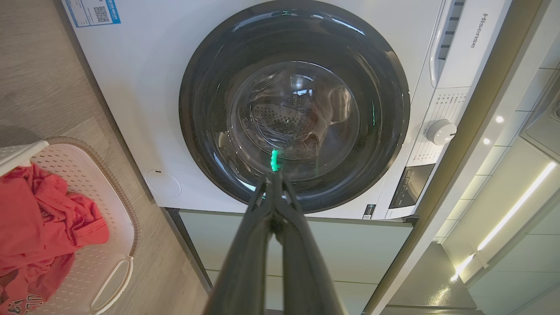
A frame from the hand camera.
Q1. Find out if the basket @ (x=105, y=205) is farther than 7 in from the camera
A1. Yes

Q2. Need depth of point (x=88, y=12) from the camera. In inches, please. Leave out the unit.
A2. 15.4

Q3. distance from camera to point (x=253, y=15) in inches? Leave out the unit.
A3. 13.4

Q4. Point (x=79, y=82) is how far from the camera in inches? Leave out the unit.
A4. 18.1

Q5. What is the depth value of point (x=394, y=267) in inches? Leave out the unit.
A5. 30.6

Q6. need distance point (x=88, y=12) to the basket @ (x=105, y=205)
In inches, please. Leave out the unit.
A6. 14.9

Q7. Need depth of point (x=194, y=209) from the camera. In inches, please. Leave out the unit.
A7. 26.9

